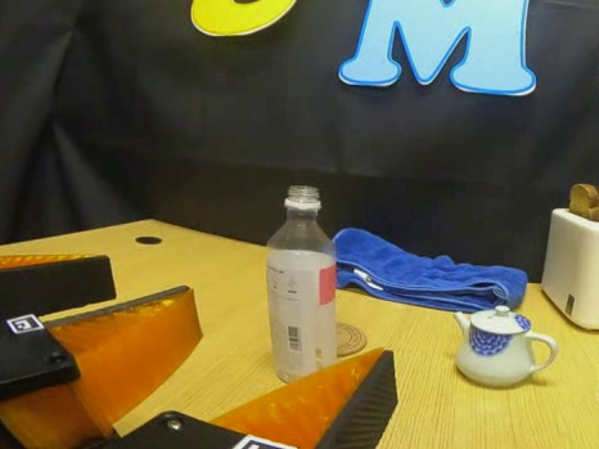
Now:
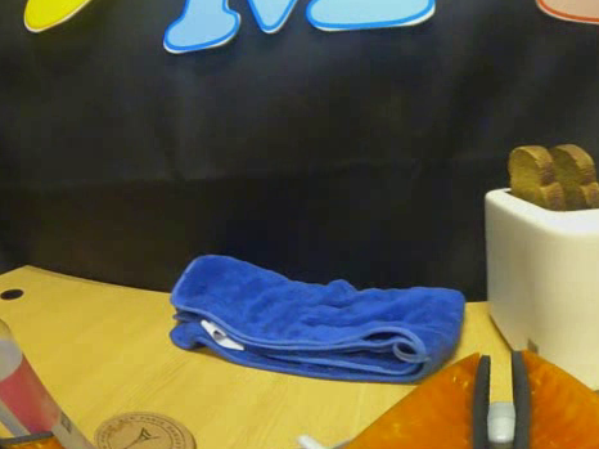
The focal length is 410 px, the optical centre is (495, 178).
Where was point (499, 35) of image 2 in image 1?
[571, 105]
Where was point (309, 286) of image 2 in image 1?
[420, 257]
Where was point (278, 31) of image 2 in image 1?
[429, 84]
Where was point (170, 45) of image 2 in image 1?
[344, 77]
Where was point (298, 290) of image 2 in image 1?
[414, 259]
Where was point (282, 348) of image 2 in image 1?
[413, 289]
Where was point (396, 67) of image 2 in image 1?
[505, 121]
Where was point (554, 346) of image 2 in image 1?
[583, 299]
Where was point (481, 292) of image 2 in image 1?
[538, 274]
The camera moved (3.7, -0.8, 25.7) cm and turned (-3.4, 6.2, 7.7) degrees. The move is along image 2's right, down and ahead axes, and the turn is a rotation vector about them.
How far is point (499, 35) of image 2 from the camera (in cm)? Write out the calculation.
In image 1: (571, 105)
Lens distortion: too large to triangulate
Estimated depth: about 47.4 cm
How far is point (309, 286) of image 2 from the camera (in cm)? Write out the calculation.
In image 1: (420, 257)
Lens distortion: too large to triangulate
Estimated depth: about 44.4 cm
